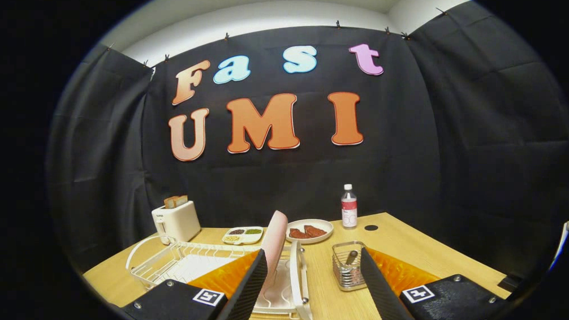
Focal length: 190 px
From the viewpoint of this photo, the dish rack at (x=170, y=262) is 41.0 centimetres away.
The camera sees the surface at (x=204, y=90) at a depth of 93.6 centimetres.
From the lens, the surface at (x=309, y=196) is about 82.2 centimetres away.
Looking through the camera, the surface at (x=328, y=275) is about 33.9 centimetres away.
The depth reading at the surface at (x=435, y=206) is 68.0 centimetres.
